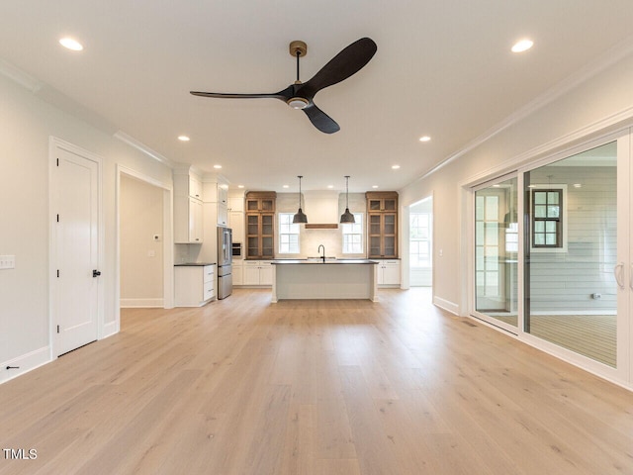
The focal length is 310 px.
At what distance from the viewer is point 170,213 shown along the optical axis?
588 cm

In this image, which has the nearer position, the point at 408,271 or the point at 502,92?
the point at 502,92

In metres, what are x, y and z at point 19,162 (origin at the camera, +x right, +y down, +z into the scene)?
(-2.79, -0.70, 2.87)

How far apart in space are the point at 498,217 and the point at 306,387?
3.70 meters

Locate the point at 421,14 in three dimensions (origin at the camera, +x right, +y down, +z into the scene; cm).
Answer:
(71, -150, 205)

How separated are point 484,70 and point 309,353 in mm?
3276

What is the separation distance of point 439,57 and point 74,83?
3.35 m

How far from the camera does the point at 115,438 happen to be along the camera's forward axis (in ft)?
6.25

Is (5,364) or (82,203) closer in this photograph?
(5,364)

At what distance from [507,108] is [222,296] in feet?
20.7

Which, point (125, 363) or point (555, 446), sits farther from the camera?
point (125, 363)

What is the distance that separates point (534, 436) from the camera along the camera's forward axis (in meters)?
1.92

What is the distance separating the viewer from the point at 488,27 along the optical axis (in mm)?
2176

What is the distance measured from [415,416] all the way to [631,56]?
127 inches

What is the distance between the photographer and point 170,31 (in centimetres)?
220

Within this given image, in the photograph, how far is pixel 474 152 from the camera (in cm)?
473

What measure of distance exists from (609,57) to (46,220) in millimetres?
5392

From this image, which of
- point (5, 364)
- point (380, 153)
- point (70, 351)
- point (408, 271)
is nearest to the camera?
point (5, 364)

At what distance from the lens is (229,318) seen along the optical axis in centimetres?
520

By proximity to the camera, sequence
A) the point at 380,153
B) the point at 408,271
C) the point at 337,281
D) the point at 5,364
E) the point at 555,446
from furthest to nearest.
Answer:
the point at 408,271 > the point at 337,281 > the point at 380,153 > the point at 5,364 > the point at 555,446

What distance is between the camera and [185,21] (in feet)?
6.90

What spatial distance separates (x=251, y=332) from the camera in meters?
4.33

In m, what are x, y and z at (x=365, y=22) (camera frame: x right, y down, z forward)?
(0.34, -1.49, 2.12)
